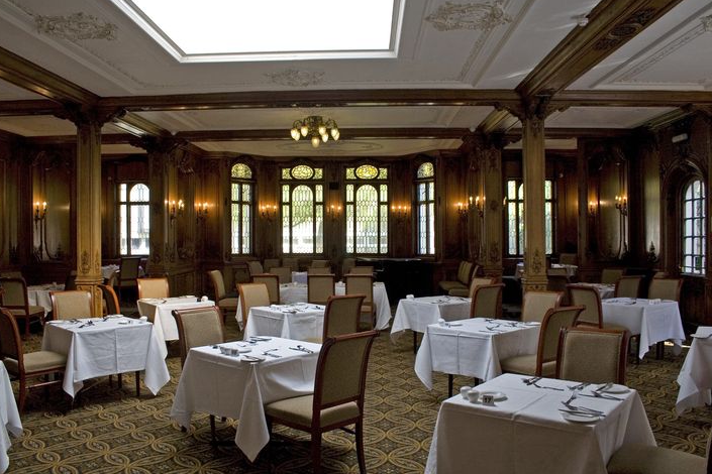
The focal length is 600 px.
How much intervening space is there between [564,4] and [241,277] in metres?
10.9

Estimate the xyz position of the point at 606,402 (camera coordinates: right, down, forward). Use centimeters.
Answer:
(130, 87, 314)

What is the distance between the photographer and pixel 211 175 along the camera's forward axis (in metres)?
14.6

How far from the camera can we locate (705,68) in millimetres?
7332

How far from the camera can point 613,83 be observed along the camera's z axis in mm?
8055

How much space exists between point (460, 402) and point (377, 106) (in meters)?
6.47

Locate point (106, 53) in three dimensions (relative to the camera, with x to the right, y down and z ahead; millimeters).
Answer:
(-2773, -2038, 6721)

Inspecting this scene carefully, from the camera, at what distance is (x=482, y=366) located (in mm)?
5454

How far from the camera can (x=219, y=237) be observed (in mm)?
14534

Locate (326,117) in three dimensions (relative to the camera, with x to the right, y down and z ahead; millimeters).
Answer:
(-504, -2060, 10402)

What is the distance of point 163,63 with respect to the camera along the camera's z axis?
7052 millimetres

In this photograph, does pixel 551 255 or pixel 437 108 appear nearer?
pixel 437 108

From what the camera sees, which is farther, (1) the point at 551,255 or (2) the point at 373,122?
(1) the point at 551,255

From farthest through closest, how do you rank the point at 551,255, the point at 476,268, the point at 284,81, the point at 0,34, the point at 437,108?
the point at 551,255 → the point at 476,268 → the point at 437,108 → the point at 284,81 → the point at 0,34

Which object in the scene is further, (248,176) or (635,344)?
(248,176)

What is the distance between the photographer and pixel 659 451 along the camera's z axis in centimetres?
308

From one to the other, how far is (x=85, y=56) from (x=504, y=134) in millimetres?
7325

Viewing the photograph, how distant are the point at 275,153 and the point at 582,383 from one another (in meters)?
12.7

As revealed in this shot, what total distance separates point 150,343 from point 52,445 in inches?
58.5

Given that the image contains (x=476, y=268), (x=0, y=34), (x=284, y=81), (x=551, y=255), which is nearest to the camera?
(x=0, y=34)

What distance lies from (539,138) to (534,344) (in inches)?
143

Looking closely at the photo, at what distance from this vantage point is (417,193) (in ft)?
50.9

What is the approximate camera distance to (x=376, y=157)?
1560cm
